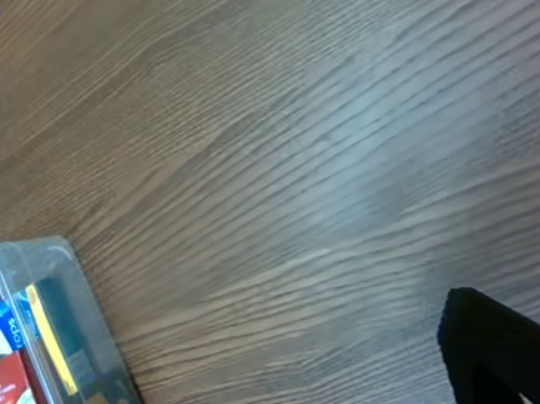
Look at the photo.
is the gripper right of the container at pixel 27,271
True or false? true
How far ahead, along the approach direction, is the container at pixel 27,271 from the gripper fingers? 256 millimeters
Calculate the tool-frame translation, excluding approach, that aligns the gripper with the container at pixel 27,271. left 156 millimeters, down 205 millimeters
